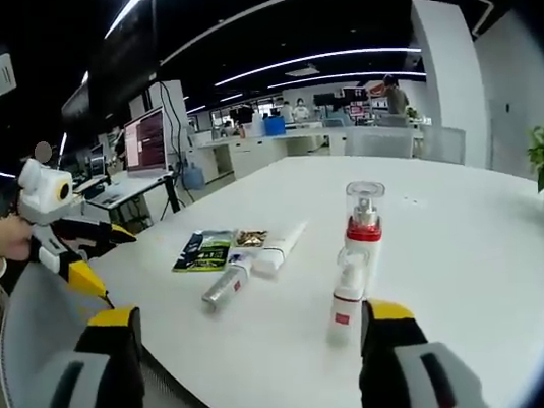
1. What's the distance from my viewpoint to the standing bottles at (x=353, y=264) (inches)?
Approximately 6.5 in.
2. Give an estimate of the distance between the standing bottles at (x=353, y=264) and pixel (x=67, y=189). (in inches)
Approximately 13.5 in.
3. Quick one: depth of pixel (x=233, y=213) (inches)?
Approximately 23.7 in.
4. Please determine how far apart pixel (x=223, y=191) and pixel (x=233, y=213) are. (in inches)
Approximately 9.4 in.
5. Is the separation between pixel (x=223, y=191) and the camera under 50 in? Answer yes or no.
Yes.
